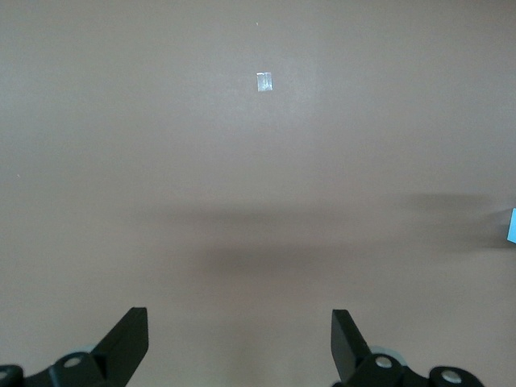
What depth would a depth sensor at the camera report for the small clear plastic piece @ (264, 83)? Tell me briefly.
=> Along the camera's viewing axis, the small clear plastic piece @ (264, 83) is 52.5 cm out.
